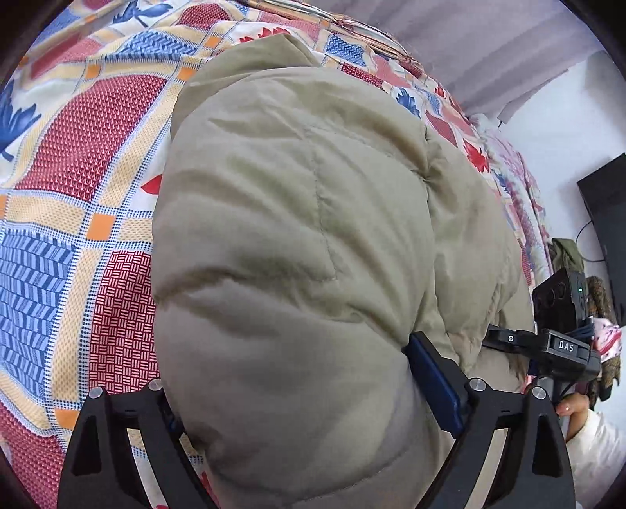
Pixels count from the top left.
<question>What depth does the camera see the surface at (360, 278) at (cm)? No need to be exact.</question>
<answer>7 centimeters</answer>
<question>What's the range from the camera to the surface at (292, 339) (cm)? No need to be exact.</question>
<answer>6 centimeters</answer>
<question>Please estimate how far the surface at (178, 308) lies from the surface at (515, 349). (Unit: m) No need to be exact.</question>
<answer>0.23 meters</answer>
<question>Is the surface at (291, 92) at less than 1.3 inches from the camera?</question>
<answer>nope</answer>
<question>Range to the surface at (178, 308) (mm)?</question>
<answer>64 millimeters</answer>
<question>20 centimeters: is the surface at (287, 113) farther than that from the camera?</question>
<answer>nope</answer>
